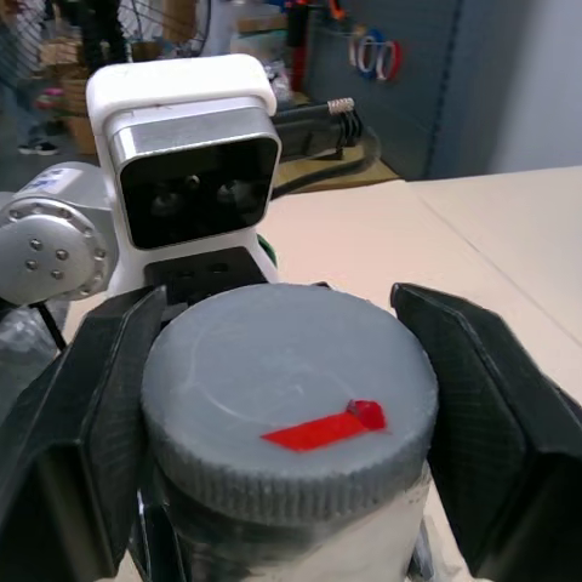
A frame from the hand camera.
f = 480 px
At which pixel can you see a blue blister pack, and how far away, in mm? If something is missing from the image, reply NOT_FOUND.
NOT_FOUND
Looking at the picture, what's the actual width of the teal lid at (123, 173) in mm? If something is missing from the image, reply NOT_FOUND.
NOT_FOUND
